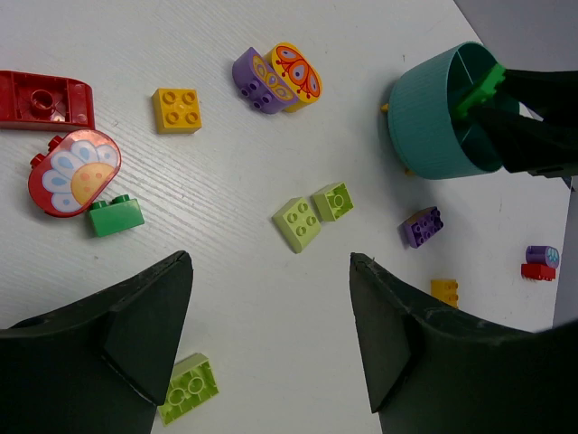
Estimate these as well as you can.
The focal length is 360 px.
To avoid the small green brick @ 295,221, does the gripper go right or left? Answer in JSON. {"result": "left"}
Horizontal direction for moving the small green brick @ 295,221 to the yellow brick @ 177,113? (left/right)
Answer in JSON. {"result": "left"}
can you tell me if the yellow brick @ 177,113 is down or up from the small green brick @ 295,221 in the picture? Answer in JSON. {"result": "up"}
